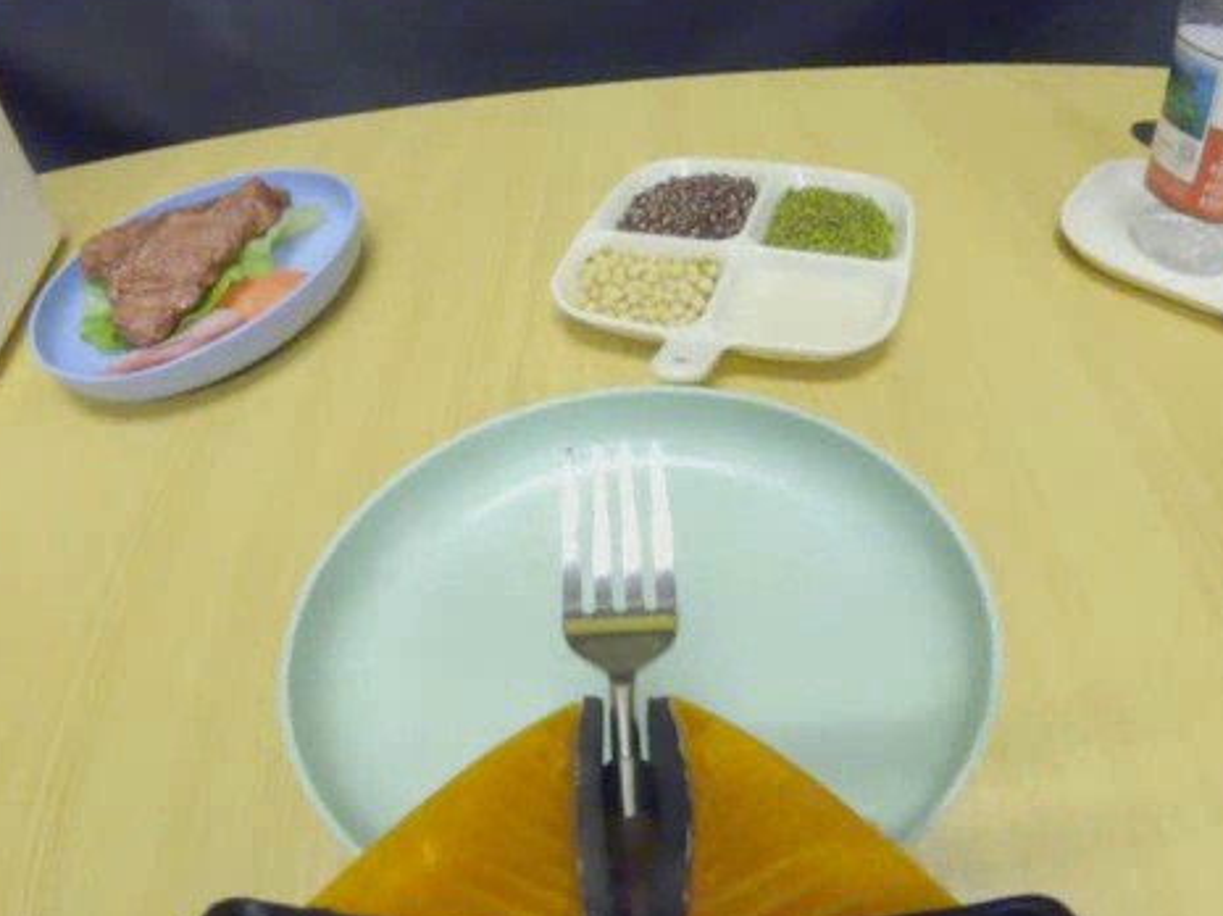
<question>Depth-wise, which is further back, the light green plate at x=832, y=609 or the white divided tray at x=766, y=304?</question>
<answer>The white divided tray</answer>
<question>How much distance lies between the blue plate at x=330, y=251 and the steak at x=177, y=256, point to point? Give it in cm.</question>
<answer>Roughly 8.6 cm</answer>
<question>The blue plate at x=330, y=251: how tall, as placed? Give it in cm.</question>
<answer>Roughly 3.5 cm</answer>
